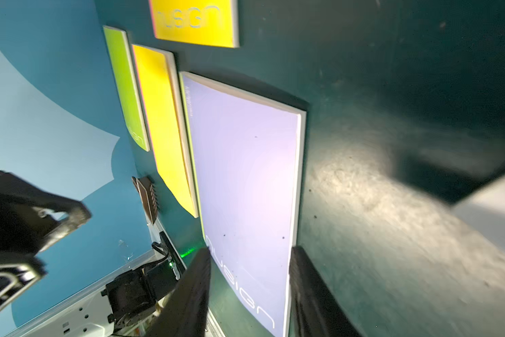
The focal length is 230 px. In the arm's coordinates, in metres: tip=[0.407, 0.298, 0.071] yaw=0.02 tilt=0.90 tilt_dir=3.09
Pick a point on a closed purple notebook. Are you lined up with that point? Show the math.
Closed purple notebook: pixel (246, 171)
Going straight down, the gripper lands at: (327, 207)
Error right in the picture ≈ -0.068 m
Error up in the picture ≈ -0.008 m, ignoring height (the point only appears above the landing spot because of the viewpoint)
Picture right, in the arm's axes = (cos(yaw), sin(yaw)) = (cos(0.02), sin(0.02)) = (1.000, 0.020)
Picture up, in the arm's axes = (-sin(yaw), cos(yaw)) = (-0.020, 1.000)
Move = error right × picture right + error up × picture up = -0.068 × (1.000, 0.020) + (-0.008) × (-0.020, 1.000) = (-0.068, -0.009) m
Goal = tip + move = (0.407, 0.298) + (-0.068, -0.009) = (0.339, 0.289) m
Distance to move = √((-0.068)² + (-0.009)²) = 0.069 m
Lined up (within 0.02 m)? 0.069 ≥ 0.02, so no
